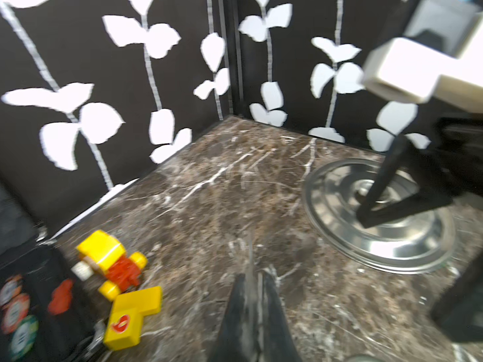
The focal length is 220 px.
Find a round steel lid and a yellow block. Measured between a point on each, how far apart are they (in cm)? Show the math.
Round steel lid: pixel (409, 244), depth ≈ 35.6 cm
Yellow block: pixel (99, 247), depth ≈ 30.7 cm
Offset across the image ≈ 46.1 cm
Depth offset = 35.6 - 30.7 = 4.9 cm
Total distance = √(offset across the image² + depth offset²) = √(46.1² + 4.9²) = 46.4 cm
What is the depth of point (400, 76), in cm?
11.1
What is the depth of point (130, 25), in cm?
45.6
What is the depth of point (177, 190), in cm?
49.3
